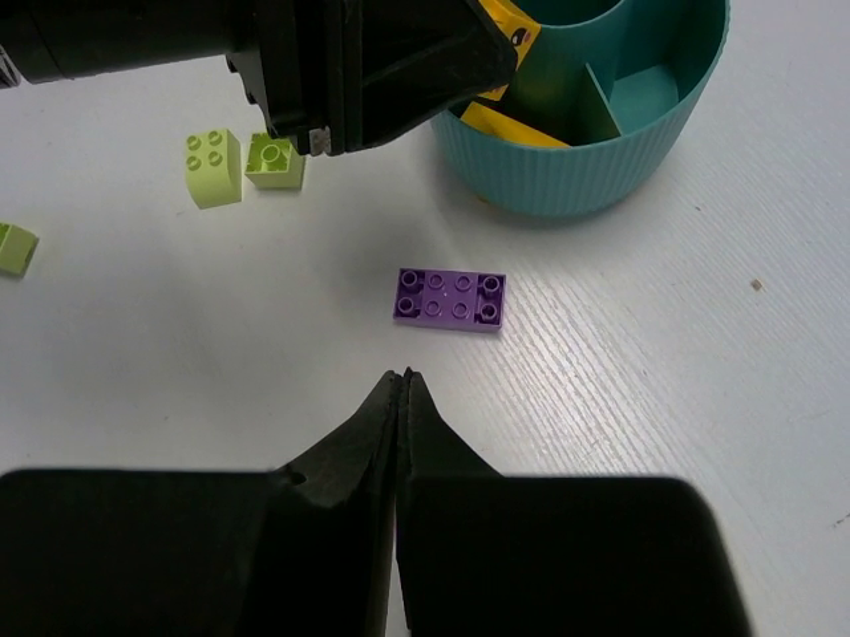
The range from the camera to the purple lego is 30.1 cm.
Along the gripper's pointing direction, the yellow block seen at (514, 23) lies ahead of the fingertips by 14.6 cm.
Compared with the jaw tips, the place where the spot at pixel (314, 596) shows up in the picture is lower.
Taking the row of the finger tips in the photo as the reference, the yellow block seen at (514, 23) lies above it.
